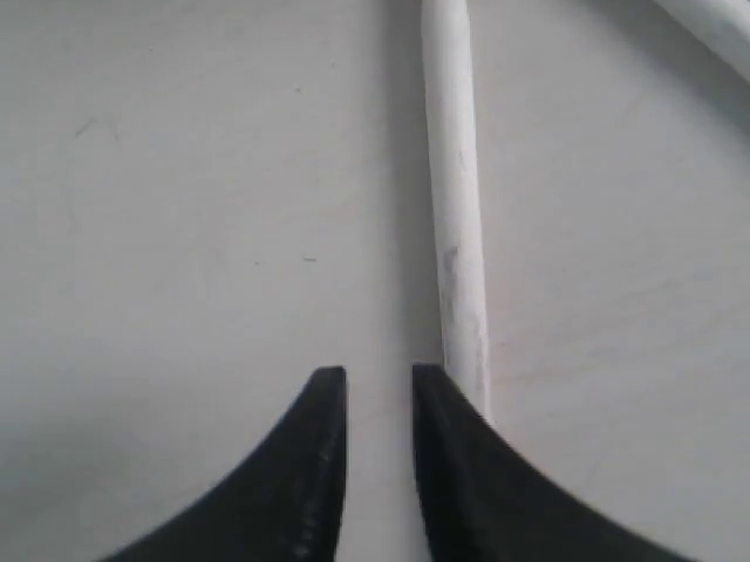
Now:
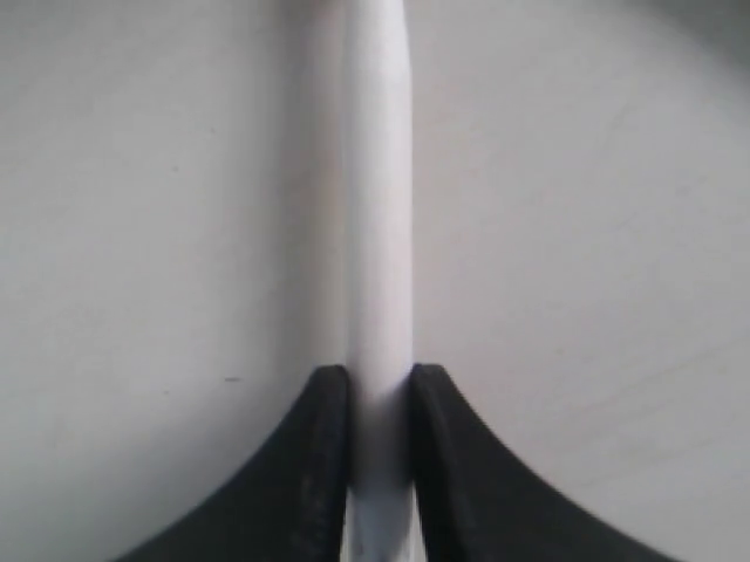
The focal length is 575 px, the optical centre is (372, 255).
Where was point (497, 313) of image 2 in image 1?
[521, 235]
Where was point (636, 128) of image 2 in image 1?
[649, 108]
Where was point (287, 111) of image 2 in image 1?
[386, 56]
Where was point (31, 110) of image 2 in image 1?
[179, 23]
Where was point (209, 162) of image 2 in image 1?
[317, 86]
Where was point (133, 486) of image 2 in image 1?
[213, 335]
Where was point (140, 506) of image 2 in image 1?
[216, 351]
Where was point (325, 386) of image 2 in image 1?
on the gripper
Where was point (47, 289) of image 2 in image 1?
[168, 169]
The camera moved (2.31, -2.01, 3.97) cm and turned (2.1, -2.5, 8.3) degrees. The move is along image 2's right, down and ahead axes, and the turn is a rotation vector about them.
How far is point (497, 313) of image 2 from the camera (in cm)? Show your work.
In image 1: (521, 235)
Lens distortion: small
Without the rotation = (521, 235) rotated by (-2.1, 2.5, -8.3) degrees = (545, 233)
Disparity in y = 233 - 313 = -80 px
Pixels from centre = 233 - 255 = -22 px
Depth = (focal length * move down - pixels from centre * move ahead) / disparity = (575 * (-2.01) - (-22) * 3.97) / (-80) = (-1155.75 - (-87.34)) / (-80) = -1068.41 / (-80) = 13.4 cm
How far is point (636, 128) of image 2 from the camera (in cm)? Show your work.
In image 1: (649, 108)
Lens distortion: small
Without the rotation = (649, 108) rotated by (-2.1, 2.5, -8.3) degrees = (654, 87)
Disparity in y = 87 - 128 = -41 px
Pixels from centre = 87 - 255 = -168 px
Depth = (focal length * move down - pixels from centre * move ahead) / disparity = (575 * (-2.01) - (-168) * 3.97) / (-41) = (-1155.75 - (-666.96)) / (-41) = -488.79 / (-41) = 11.9 cm
